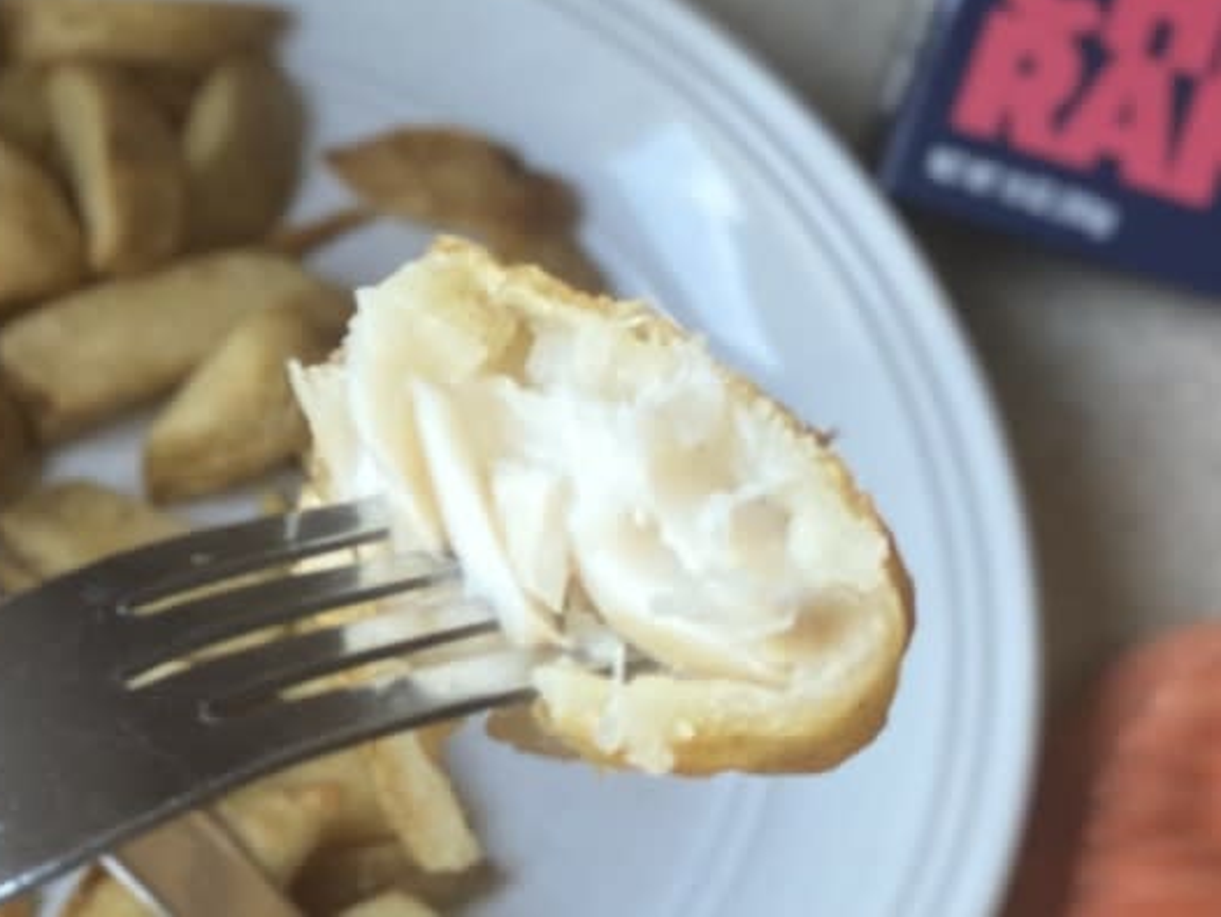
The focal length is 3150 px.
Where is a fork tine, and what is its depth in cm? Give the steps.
Position in the image: (326, 651)
Edge pixels: (154, 692), (493, 614)
Span in the image = √((493 − 154)² + (692 − 614)²) = 348 px
True span ≈ 3.7 cm
Depth = focal length × true span / span in the image = 3150 × 3.7 / 348 = 33.5 cm
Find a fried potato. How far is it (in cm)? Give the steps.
Position in the image: (140, 335)
Edge pixels: (10, 386), (302, 270)
Span in the image = √((302 − 10)² + (386 − 270)²) = 314 px
True span ≈ 4.7 cm
Depth = focal length × true span / span in the image = 3150 × 4.7 / 314 = 47.1 cm
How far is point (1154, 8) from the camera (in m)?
0.492
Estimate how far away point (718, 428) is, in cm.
31.5
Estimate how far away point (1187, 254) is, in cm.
50.4
